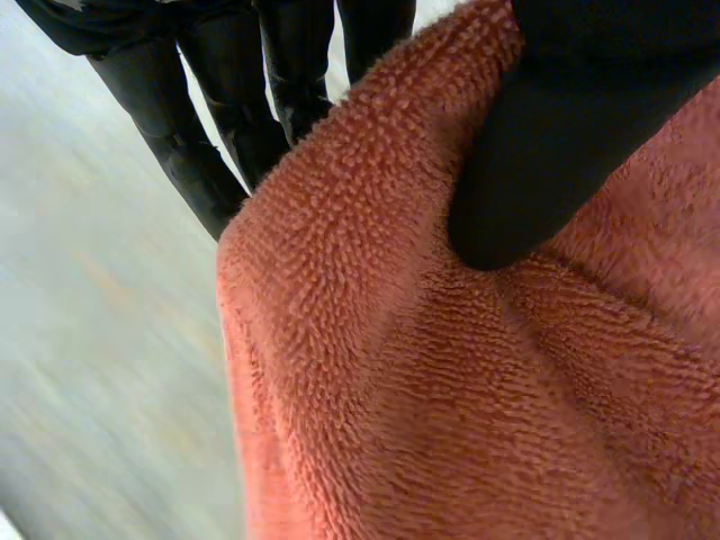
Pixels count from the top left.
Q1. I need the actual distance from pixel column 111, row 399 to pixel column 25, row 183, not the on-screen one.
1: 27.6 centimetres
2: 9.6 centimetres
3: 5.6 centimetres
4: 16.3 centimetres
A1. 1

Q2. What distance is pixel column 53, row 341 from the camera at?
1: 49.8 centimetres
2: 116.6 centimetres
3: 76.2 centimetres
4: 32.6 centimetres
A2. 1

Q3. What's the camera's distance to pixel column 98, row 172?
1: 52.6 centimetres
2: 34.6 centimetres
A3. 1

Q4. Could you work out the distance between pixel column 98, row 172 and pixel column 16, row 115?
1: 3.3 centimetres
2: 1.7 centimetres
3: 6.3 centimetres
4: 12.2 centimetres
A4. 4

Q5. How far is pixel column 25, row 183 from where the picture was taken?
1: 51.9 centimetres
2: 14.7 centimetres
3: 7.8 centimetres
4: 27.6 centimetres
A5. 1

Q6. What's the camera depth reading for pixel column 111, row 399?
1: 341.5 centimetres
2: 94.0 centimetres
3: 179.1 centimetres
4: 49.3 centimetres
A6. 4

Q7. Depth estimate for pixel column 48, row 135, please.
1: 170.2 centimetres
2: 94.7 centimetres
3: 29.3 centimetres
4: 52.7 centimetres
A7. 4

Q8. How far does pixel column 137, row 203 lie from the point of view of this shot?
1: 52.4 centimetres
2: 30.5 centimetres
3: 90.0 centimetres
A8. 1

